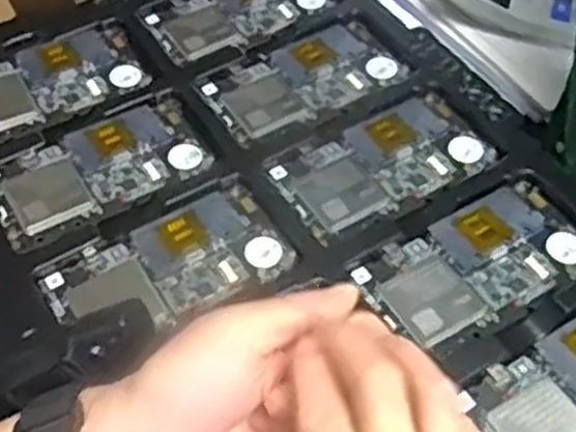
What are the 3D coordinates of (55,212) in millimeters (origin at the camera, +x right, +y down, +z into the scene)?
(-130, -2, 440)

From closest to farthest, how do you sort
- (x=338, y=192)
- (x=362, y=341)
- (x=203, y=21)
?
(x=362, y=341)
(x=338, y=192)
(x=203, y=21)

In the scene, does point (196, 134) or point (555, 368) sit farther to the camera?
point (196, 134)

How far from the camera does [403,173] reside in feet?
1.530

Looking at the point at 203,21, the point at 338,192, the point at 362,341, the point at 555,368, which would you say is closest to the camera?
the point at 362,341

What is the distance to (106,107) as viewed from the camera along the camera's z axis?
49.6cm

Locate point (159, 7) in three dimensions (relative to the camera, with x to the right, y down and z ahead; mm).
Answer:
(-90, -145, 551)

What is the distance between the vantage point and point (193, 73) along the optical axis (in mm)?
514

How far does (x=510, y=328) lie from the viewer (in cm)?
40.9

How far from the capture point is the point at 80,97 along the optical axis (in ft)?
1.640

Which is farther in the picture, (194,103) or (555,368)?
(194,103)

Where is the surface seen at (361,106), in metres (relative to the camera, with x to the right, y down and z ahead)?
(0.045, -0.069, 0.500)

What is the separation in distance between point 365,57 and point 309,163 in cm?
10.0

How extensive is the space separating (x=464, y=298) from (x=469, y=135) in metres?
0.115

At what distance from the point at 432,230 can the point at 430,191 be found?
0.093 feet

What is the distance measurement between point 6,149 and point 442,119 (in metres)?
0.264

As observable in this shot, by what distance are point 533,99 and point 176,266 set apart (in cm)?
29.5

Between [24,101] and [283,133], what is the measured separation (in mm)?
163

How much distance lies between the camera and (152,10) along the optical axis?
1.799ft

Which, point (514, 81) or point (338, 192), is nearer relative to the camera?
point (338, 192)

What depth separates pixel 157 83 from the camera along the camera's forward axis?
0.505 m

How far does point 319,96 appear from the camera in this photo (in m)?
0.503

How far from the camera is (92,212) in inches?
17.45
